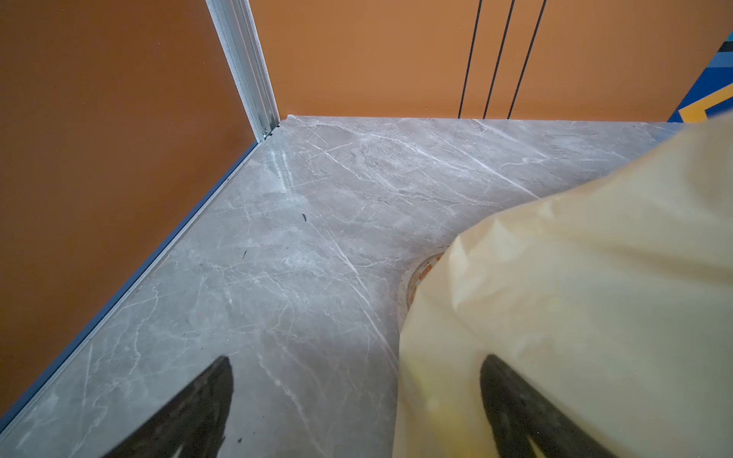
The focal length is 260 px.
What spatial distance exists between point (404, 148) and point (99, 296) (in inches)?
14.40

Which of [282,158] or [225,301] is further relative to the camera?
[282,158]

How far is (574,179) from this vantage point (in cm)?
27.5

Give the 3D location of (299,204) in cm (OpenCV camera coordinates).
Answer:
(-6.4, -2.1, 28.5)

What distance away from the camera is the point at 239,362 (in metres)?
0.177

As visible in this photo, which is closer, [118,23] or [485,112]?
[118,23]

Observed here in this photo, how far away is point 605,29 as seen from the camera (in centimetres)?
31.3

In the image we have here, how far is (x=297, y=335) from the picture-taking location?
18.6 cm

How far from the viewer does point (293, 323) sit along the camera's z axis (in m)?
0.193

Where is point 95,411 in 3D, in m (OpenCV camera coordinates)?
(-0.167, 0.112, 0.164)

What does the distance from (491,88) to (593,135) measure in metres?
0.141

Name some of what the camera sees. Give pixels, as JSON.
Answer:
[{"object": "bag", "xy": [575, 278]}]

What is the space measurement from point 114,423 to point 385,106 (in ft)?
1.476

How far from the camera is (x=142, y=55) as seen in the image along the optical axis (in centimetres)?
27.1

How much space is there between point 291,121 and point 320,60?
100 millimetres

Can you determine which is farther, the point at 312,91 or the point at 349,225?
the point at 312,91

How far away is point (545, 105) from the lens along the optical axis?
0.379m

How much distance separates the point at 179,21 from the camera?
309 mm
